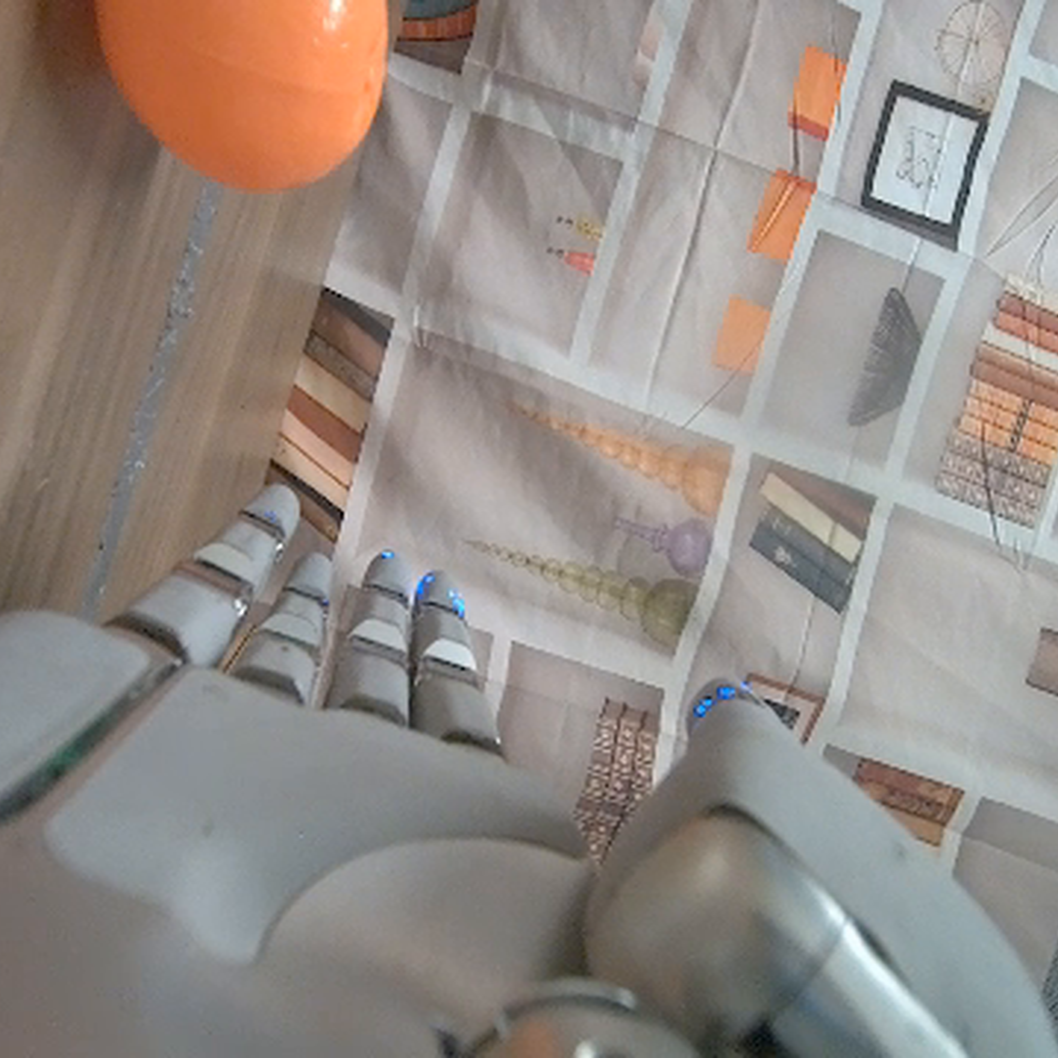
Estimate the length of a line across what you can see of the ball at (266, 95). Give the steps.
Actual span ≈ 6.2 cm
Opposite edges: (124, 95), (377, 95)
Apparent span = 377 - 124 = 253 px
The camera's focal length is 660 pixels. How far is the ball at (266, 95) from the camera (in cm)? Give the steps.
Depth = focal length · actual span / apparent span = 660 · 6.2 / 253 = 16.2 cm
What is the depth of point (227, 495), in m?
0.421
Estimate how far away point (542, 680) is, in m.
0.556
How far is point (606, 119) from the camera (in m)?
0.533
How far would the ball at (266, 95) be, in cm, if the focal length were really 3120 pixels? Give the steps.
Depth = focal length · actual span / apparent span = 3120 · 6.2 / 253 = 76.5 cm
